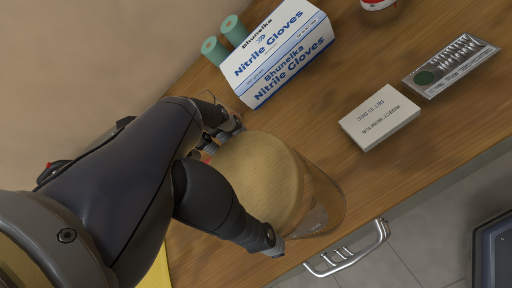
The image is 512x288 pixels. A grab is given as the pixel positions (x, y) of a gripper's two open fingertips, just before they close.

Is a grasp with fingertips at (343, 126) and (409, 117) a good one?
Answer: No

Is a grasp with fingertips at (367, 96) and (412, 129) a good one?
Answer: Yes

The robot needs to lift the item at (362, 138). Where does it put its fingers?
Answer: [[359, 103], [398, 138]]

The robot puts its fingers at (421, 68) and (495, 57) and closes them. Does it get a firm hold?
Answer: No

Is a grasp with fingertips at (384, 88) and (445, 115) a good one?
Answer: No

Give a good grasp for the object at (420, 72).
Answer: [[424, 57], [471, 84]]

